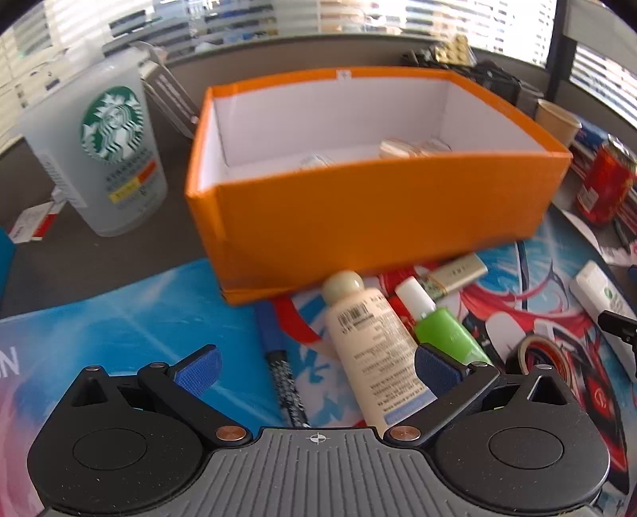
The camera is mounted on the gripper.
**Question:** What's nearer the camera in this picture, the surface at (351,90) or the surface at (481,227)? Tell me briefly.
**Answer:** The surface at (481,227), I think.

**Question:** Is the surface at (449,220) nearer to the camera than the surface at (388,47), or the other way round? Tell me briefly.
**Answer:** Should be the surface at (449,220).

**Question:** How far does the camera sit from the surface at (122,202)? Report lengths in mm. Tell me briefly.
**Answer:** Depth: 246 millimeters.

